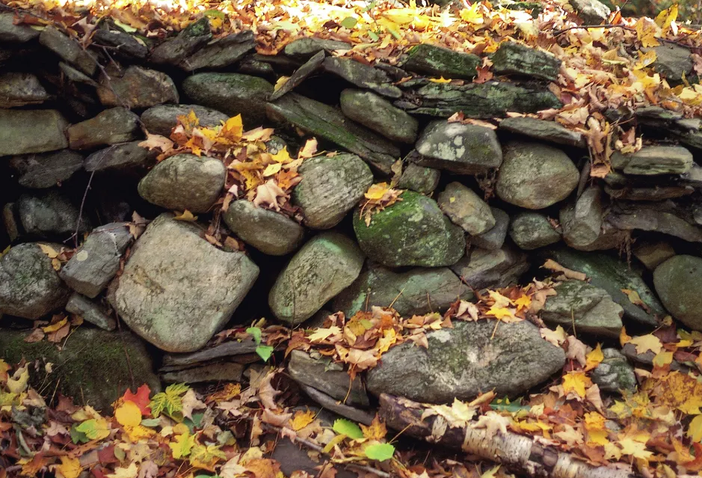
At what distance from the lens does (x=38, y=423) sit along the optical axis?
12.4 feet

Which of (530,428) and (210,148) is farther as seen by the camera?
(210,148)

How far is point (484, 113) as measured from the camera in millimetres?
4271

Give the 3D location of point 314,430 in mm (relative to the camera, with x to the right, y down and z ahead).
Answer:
(-241, 1270, 3652)

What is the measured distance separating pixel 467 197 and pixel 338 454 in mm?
2074

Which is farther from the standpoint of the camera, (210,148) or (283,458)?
(210,148)

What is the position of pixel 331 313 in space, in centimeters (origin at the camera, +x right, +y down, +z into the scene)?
(-15, 58, 424)

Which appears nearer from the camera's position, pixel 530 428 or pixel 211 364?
pixel 530 428

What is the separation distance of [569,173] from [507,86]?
0.86 m

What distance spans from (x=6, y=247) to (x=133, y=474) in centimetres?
229

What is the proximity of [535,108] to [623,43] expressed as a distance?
5.90 feet

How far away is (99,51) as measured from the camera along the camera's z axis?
4.33 metres

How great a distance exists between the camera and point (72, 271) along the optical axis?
13.3ft

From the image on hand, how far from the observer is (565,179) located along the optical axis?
4072 millimetres

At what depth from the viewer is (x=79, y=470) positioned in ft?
11.5

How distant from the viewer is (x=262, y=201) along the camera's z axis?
4.05 metres

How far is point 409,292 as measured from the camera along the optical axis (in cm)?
408

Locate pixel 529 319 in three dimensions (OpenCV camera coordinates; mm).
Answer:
(1291, 577, 3902)

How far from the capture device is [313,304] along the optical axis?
4.10m

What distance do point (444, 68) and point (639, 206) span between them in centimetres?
186

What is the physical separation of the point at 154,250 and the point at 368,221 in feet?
5.26
